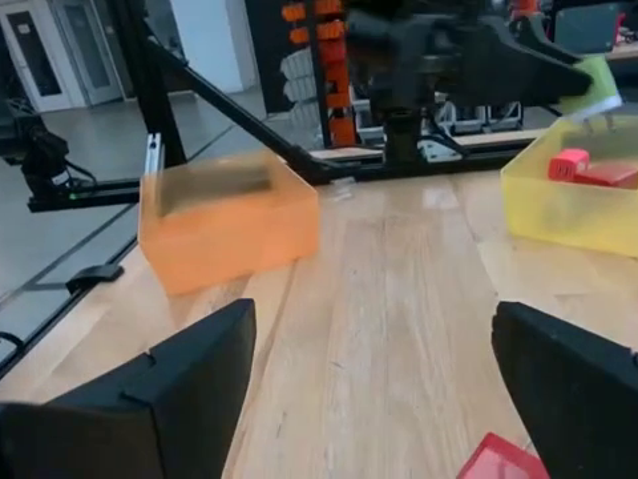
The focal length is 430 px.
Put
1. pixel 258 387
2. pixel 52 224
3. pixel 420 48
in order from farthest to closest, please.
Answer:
pixel 52 224 > pixel 258 387 > pixel 420 48

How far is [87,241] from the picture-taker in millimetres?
2662

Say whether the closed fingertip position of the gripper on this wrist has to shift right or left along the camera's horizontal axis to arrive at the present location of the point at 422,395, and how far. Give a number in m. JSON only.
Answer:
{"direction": "right", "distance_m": 0.055}

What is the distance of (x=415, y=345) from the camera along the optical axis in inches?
12.84

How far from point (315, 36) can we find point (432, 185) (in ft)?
6.887

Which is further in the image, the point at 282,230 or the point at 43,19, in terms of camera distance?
the point at 43,19

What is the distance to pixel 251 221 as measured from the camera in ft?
1.407

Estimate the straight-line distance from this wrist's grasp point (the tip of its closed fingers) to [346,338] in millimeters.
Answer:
243

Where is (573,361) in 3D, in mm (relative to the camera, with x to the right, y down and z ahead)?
(44, 21, 73)

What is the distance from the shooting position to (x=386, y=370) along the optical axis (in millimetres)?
307

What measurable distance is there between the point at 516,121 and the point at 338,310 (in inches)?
80.26

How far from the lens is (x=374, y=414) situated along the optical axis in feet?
0.903

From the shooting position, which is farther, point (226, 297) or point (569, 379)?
point (226, 297)

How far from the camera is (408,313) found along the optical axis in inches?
14.21

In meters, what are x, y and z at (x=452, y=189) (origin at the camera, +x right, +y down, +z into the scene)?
(0.181, -0.067, 0.577)

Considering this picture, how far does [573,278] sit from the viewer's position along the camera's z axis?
36.7 centimetres

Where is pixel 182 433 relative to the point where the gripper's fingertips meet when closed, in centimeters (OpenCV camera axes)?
(-3.5, 1.1, -4.1)

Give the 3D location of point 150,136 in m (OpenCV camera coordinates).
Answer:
(-0.250, -0.154, 0.647)

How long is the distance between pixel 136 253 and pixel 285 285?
231 millimetres

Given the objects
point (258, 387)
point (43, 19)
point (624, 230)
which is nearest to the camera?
point (258, 387)

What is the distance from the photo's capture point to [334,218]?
0.549 m

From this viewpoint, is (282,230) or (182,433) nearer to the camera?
(182,433)

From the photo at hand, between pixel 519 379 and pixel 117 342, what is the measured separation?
0.373 m

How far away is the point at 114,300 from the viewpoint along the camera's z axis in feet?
1.478

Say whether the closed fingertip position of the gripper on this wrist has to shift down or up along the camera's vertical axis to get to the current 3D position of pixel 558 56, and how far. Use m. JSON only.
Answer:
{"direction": "up", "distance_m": 0.147}

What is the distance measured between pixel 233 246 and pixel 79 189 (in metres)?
0.464

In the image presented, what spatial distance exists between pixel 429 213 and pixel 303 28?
2.280 metres
